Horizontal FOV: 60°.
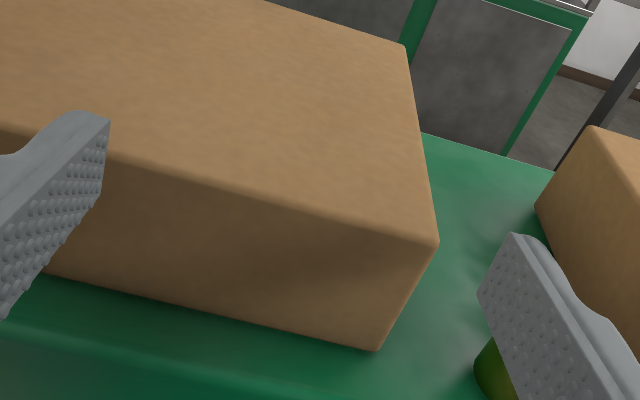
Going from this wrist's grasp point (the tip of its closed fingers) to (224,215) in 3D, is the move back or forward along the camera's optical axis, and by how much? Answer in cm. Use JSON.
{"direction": "forward", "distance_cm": 2.8}

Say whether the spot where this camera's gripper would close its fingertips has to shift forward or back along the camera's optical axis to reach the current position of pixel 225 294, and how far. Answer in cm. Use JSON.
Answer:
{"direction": "forward", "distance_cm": 4.9}

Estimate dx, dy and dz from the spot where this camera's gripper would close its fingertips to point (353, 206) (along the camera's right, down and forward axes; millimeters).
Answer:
(14, -2, 31)

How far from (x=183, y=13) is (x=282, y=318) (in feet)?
0.484

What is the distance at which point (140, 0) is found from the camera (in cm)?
25.2

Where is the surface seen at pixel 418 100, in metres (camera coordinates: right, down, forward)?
(0.403, -0.407, 2.282)

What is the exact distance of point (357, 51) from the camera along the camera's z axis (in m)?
0.282

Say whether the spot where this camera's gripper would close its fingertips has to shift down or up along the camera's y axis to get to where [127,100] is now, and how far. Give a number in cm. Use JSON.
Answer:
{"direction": "up", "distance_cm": 3.7}

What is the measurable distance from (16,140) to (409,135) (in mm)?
141

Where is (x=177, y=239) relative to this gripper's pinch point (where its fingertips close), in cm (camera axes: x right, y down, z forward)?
(-4.3, 0.9, 3.5)

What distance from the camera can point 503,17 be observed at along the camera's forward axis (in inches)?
81.26

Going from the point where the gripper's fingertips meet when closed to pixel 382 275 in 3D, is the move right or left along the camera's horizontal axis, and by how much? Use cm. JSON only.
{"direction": "right", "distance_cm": 2.4}

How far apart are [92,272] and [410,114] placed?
0.143 meters

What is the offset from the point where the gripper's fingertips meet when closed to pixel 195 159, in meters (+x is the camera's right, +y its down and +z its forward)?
(-0.035, -0.016, 0.026)

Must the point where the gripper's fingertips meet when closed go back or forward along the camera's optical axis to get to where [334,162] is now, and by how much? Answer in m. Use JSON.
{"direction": "forward", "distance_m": 0.048}

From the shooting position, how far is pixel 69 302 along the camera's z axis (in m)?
0.190

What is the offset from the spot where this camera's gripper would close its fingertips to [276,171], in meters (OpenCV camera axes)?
(-0.011, -0.013, 0.034)

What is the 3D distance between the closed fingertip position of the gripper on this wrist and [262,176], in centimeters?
3.5

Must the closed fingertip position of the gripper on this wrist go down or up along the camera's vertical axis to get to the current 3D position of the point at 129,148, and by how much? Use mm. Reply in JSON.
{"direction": "up", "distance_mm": 19}

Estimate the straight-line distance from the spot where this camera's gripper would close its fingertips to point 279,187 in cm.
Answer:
3.0
